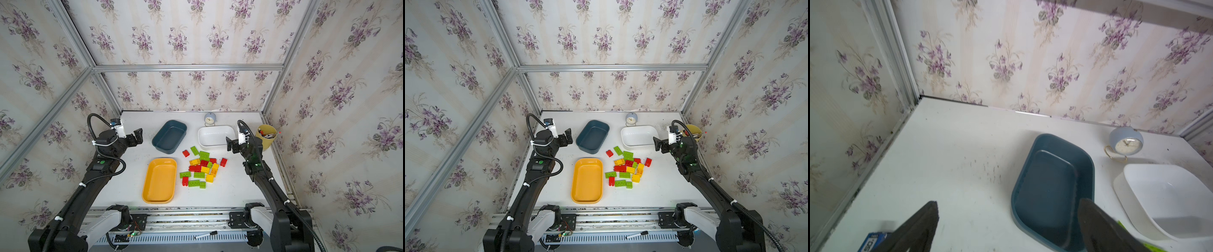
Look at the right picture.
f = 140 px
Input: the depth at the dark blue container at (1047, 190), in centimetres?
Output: Its depth is about 37.4cm.
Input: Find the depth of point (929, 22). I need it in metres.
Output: I'd estimate 0.423m.
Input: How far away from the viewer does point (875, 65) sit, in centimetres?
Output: The depth is 38.0cm.
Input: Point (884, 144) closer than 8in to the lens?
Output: no
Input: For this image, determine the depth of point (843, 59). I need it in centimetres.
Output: Depth: 29.9cm.
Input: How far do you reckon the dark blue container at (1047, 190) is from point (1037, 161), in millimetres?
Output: Estimated: 78mm.
